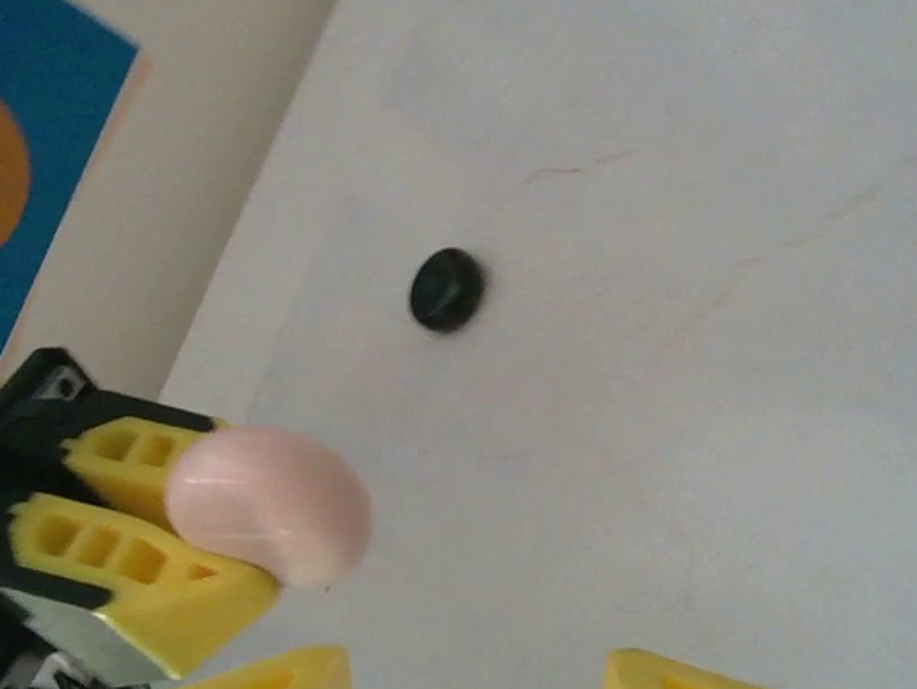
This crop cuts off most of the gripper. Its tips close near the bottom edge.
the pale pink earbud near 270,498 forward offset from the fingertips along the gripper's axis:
6.5 cm
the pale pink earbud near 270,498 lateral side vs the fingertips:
left
